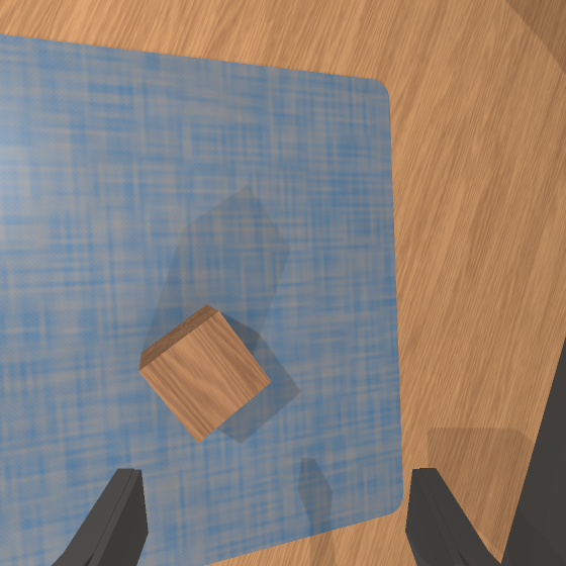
the cube located at (202, 372) vs the spot at (297, 36) closest: The cube located at (202, 372)
real distance the cube located at (202, 372) to the spot at (212, 247): 3 in
measured distance the spot at (297, 36) to the spot at (337, 264): 6 in
